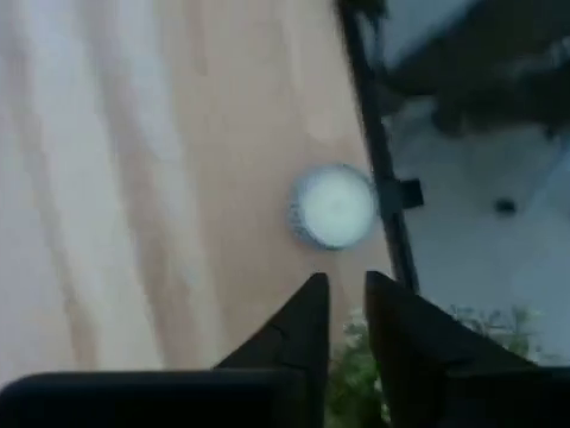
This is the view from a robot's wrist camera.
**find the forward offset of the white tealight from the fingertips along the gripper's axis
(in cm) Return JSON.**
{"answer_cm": 17.5}

